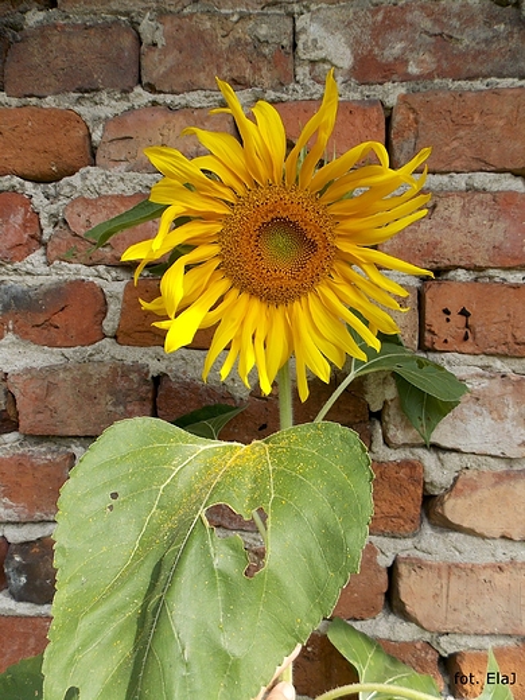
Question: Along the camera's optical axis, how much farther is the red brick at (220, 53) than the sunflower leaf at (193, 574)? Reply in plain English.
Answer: Roughly 9.7 inches farther from the camera.

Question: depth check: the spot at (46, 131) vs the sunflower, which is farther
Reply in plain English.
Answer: I think the spot at (46, 131).

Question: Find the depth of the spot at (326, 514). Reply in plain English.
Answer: Estimated at 22.2 inches.

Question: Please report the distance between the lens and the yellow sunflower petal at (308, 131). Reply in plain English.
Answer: The depth is 23.9 inches.

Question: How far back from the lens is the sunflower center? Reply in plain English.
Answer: Its depth is about 25.9 inches.

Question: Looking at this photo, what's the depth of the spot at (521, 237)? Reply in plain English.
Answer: It's 30.8 inches away.

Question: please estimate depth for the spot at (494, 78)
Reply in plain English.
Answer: It's about 30.6 inches away.

